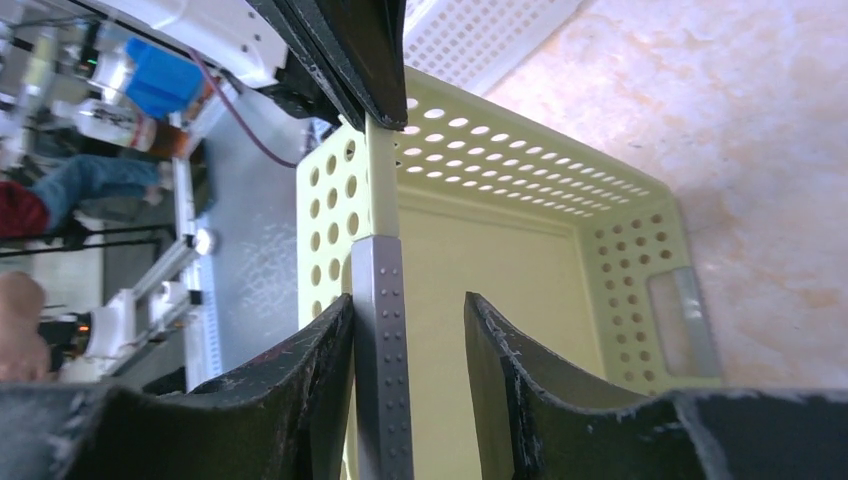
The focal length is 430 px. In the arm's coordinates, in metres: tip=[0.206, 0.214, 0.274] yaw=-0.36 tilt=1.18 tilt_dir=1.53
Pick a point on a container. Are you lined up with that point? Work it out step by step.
Container: pixel (537, 225)
Where the gripper would land if lowered vertically: (602, 320)
Error right in the image ≈ -0.023 m
Error up in the image ≈ 0.065 m
Image right, in the arm's axes = (cos(yaw), sin(yaw)) = (cos(-0.36), sin(-0.36)) = (0.936, -0.352)
Image up, in the arm's axes = (-sin(yaw), cos(yaw)) = (0.352, 0.936)
Move = error right · image right + error up · image up = -0.023 · (0.936, -0.352) + 0.065 · (0.352, 0.936) = (0.001, 0.069) m
Goal = tip + move = (0.206, 0.214) + (0.001, 0.069) = (0.207, 0.283) m
Distance to move = √(0.001² + 0.069²) = 0.069 m
Lined up (within 0.02 m)? 0.069 ≥ 0.02, so no
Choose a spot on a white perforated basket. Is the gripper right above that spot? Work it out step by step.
White perforated basket: pixel (469, 37)
Where the gripper would land if lowered vertically: (602, 320)
Error right in the image ≈ -0.103 m
Error up in the image ≈ 0.281 m
Image right, in the arm's axes = (cos(yaw), sin(yaw)) = (cos(-0.36), sin(-0.36)) = (0.936, -0.352)
Image up, in the arm's axes = (-sin(yaw), cos(yaw)) = (0.352, 0.936)
Move = error right · image right + error up · image up = -0.103 · (0.936, -0.352) + 0.281 · (0.352, 0.936) = (0.003, 0.299) m
Goal = tip + move = (0.206, 0.214) + (0.003, 0.299) = (0.209, 0.513) m
Distance to move = √(0.003² + 0.299²) = 0.299 m
Lined up (within 0.02 m)? 0.299 ≥ 0.02, so no
